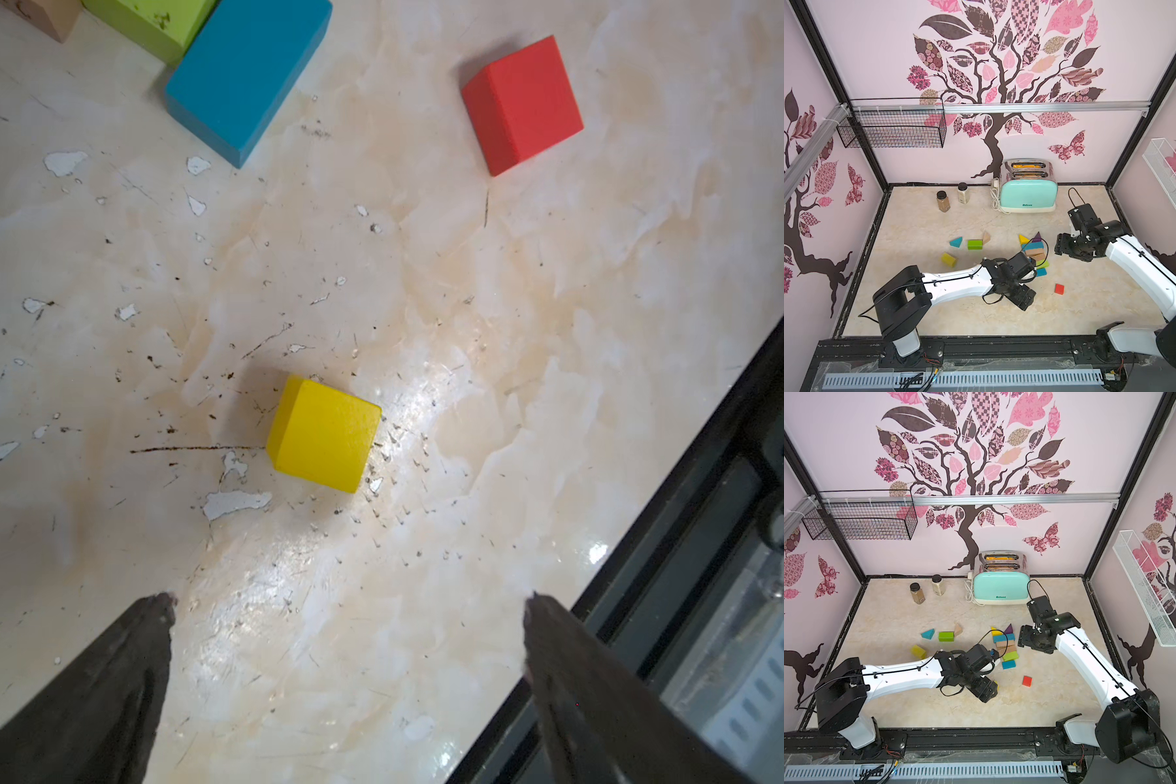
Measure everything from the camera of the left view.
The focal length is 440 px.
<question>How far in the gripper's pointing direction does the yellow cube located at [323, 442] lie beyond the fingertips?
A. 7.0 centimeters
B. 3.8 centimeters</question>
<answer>B</answer>
